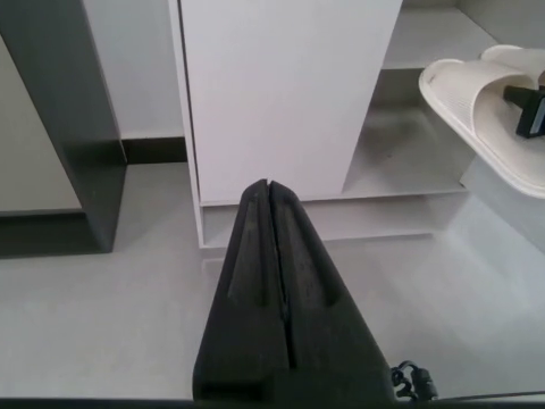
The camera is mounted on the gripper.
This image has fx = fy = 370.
From this vantage point, how far off is point column 470, row 353 (cm)? 61.9
Give me the range from the camera to point column 69, row 109. (Unit: cm) 51.7
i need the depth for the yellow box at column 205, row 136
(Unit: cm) not in frame
